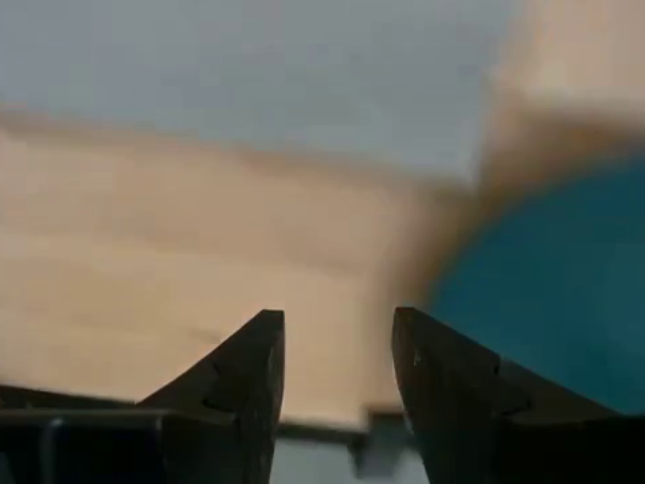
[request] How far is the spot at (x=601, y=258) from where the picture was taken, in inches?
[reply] 8.2 in, roughly.
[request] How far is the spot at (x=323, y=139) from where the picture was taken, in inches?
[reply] 7.1 in, roughly.
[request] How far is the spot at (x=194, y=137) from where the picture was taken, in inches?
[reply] 7.0 in, roughly.
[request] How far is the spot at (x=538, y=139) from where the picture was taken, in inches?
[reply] 7.3 in, roughly.
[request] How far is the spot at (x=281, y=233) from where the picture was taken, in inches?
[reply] 7.8 in, roughly.
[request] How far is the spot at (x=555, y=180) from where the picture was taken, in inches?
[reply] 7.6 in, roughly.
